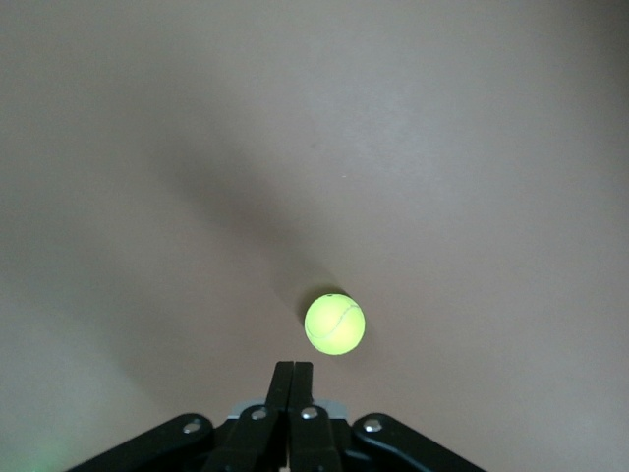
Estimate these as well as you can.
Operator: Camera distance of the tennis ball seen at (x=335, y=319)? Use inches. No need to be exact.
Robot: About 16 in from the camera.
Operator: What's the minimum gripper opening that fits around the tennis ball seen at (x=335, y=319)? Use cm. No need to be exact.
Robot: It measures about 7 cm.
